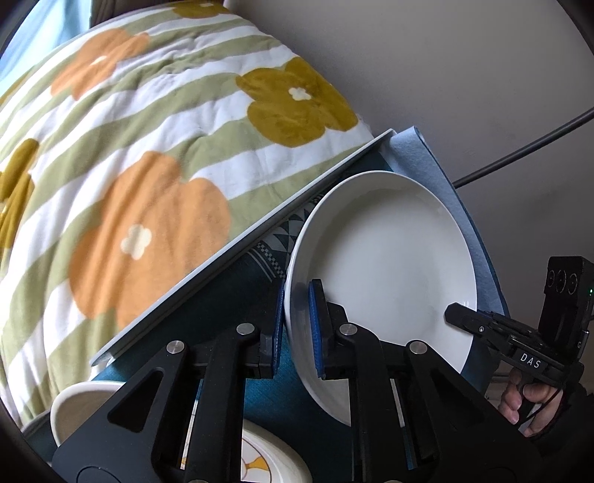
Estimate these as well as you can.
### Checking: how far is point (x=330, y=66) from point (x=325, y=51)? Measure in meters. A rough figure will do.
about 0.05m

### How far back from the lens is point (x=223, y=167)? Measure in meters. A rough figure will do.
about 0.34m

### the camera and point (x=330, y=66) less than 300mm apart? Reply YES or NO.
NO

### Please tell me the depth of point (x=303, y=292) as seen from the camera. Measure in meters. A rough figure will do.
about 0.12m

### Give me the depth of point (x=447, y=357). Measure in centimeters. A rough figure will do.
about 14cm

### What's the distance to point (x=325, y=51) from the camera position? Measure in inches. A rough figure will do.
about 21in

